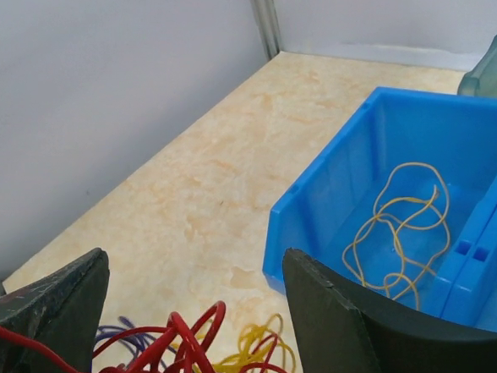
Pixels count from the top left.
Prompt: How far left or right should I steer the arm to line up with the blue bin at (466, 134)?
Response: 263 mm right

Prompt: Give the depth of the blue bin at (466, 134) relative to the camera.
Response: 360 mm

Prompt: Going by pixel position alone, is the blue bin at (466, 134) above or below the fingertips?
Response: above

